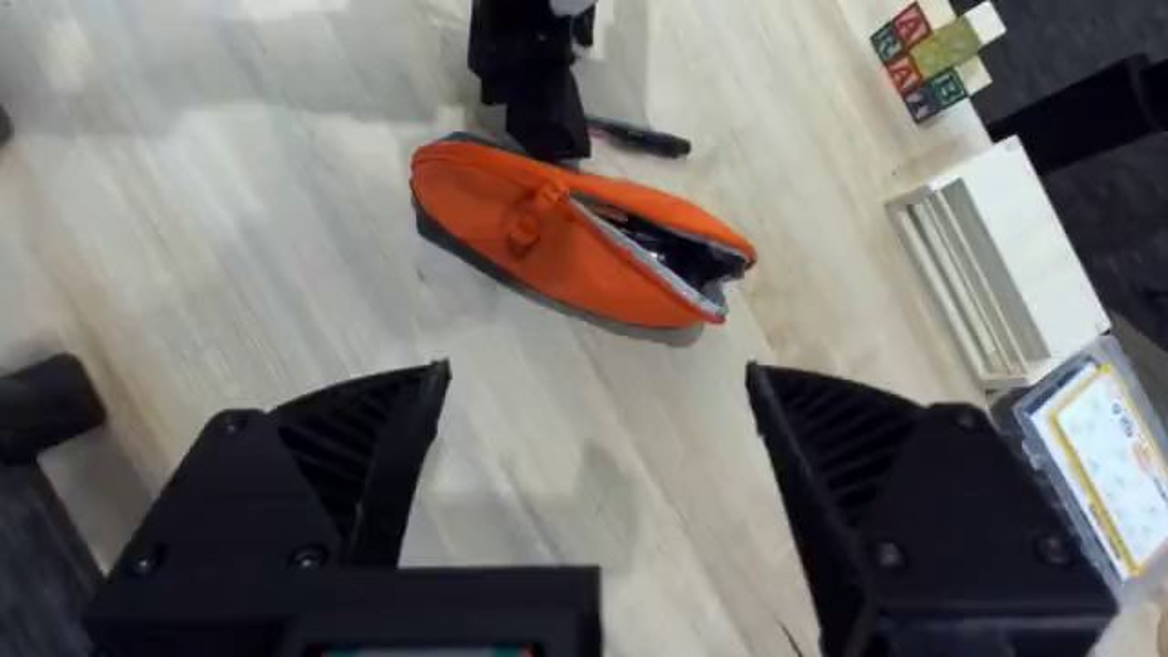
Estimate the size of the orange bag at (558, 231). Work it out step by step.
Real size ≈ 21.0 cm
Opposite edges: (411, 185), (721, 282)
Apparent size = √((721 - 411)² + (282 - 185)²) = 325 px
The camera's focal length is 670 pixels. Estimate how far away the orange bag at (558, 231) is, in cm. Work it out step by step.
Depth = focal length · real size / apparent size = 670 · 21.0 / 325 = 43.3 cm
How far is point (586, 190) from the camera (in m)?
0.40
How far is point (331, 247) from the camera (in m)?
0.44
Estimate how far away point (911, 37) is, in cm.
56.6
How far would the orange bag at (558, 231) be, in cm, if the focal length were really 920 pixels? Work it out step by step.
Depth = focal length · real size / apparent size = 920 · 21.0 / 325 = 59.4 cm
